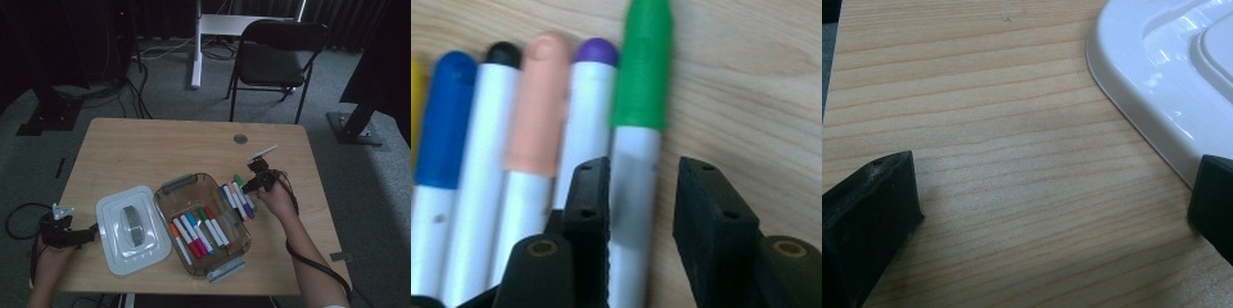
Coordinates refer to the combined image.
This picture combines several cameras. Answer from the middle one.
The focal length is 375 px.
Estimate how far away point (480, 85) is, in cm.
12.5
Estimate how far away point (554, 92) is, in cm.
12.0
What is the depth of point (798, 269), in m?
0.06
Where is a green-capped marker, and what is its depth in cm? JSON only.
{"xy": [642, 52], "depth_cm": 11.3}
